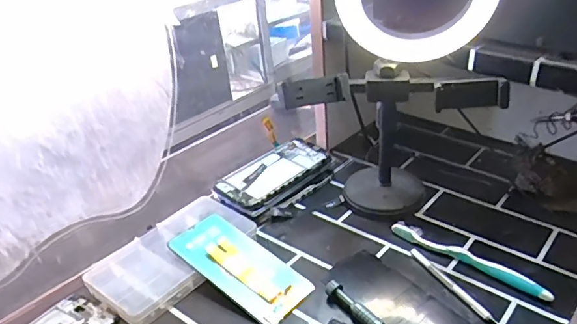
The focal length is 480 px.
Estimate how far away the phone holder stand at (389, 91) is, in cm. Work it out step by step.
Opposite edges: (277, 95), (510, 97)
Real size parallel to the image plane ≈ 28.5 cm
Size in the image = √((510 − 277)² + (97 − 95)²) = 233 px
Distance = focal length × real size / size in the image = 480 × 28.5 / 233 = 58.7 cm
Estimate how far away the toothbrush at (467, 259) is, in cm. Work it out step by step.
Opposite edges: (392, 226), (554, 297)
Real size parallel to the image plane ≈ 19.8 cm
Size in the image = √((554 − 392)² + (297 − 226)²) = 177 px
Distance = focal length × real size / size in the image = 480 × 19.8 / 177 = 53.7 cm
